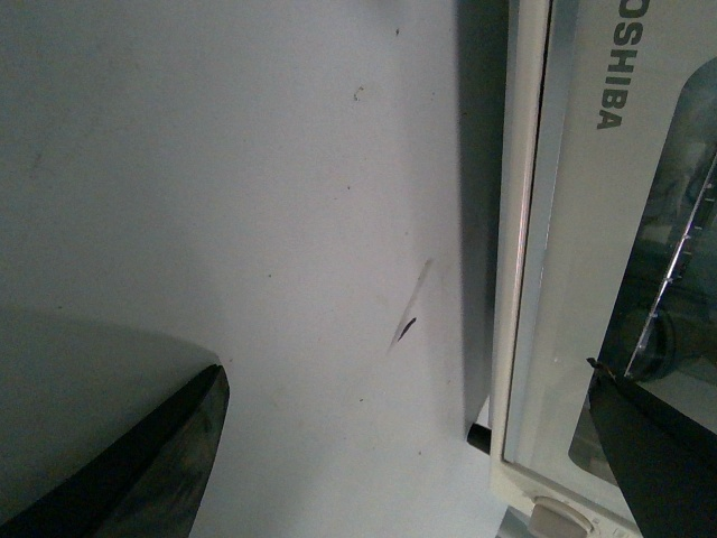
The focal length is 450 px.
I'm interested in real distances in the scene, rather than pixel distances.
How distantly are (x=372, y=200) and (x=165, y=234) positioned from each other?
0.213 ft

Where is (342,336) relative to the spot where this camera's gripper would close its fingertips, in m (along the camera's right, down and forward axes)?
(-0.014, -0.003, 0.035)

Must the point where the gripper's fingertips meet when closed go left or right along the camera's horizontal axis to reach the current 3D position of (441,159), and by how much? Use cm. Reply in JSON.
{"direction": "right", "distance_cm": 2.1}

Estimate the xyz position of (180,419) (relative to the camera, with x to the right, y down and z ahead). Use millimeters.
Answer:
(-32, 26, 80)

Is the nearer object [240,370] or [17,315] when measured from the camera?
[17,315]

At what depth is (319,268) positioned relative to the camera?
117mm

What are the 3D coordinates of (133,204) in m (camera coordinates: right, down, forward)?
(-0.036, -0.011, 0.071)

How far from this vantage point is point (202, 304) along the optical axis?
8.8 centimetres

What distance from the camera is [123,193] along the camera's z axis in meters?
0.069

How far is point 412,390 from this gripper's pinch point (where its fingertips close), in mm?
107

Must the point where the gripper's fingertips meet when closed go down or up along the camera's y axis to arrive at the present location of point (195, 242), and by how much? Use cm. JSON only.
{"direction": "up", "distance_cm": 2.7}

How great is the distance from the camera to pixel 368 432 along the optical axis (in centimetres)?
17.4

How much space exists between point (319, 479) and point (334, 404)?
0.096 feet

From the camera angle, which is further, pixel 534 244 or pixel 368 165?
pixel 534 244

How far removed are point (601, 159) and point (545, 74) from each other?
31 mm

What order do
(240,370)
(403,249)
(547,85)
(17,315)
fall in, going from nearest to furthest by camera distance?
1. (17,315)
2. (240,370)
3. (547,85)
4. (403,249)

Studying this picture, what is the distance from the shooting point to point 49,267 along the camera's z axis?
6.4 cm

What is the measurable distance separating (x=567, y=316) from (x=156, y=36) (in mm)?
170

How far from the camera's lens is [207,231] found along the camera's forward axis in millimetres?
84

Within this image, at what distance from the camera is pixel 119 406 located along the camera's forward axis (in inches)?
3.12

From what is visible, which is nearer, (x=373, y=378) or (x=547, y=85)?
(x=547, y=85)

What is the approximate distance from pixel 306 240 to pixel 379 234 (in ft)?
0.114

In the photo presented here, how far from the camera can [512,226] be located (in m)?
0.161

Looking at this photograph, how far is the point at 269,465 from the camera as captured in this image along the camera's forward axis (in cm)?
12.3

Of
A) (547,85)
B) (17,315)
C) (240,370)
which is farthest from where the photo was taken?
(547,85)

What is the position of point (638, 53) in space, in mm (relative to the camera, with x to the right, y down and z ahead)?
(71, -57, 113)

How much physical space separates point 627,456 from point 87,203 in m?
0.105
